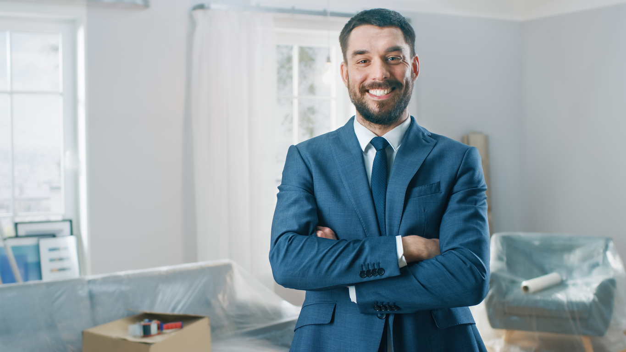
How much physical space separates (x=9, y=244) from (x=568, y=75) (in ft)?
14.7

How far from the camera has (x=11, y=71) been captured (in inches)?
117

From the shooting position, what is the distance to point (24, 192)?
3012 mm

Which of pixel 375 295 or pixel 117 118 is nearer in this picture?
pixel 375 295

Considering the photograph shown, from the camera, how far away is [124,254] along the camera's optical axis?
312 cm

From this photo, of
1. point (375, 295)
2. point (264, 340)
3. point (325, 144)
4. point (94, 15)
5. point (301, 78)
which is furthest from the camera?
point (301, 78)

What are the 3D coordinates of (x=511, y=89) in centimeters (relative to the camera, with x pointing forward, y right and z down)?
(423, 189, -83)

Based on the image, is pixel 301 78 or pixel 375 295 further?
pixel 301 78

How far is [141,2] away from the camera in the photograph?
3080 mm

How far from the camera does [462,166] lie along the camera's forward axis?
3.41ft

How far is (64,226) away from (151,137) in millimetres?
838

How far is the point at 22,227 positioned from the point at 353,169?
2768 mm

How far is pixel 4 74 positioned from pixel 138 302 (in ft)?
6.25

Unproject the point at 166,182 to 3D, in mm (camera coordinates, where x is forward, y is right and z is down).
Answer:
(3205, -1061, 48)

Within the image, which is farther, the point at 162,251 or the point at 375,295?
the point at 162,251

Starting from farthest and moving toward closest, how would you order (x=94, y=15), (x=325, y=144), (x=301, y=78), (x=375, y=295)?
(x=301, y=78) > (x=94, y=15) > (x=325, y=144) > (x=375, y=295)

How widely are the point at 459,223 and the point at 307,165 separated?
1.26 feet

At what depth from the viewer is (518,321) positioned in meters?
2.84

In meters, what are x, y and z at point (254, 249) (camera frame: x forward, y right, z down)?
(3.32, -0.44, 0.55)

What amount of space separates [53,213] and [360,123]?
2781mm

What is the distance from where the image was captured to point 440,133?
3.92 meters

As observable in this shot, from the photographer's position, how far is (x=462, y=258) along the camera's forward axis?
967mm

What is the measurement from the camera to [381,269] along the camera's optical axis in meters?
0.94
